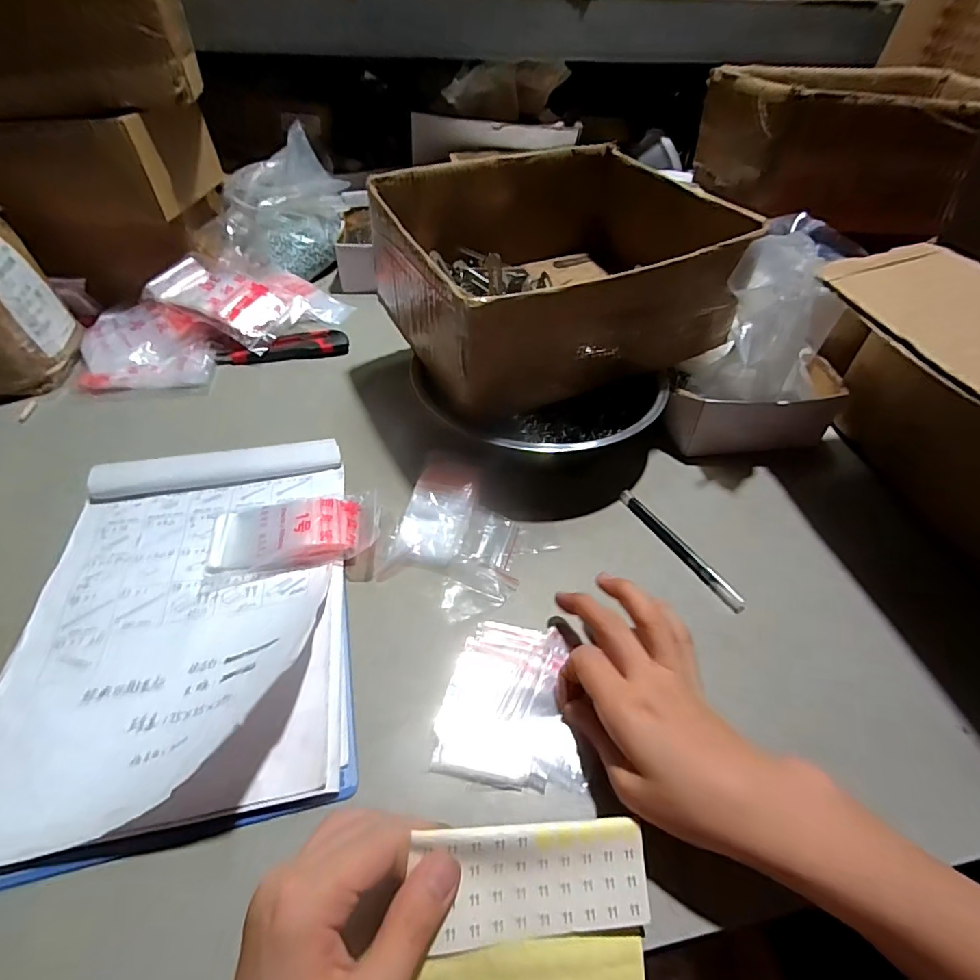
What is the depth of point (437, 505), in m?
0.439
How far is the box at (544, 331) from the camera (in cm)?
51.4
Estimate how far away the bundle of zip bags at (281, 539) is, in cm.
41.7
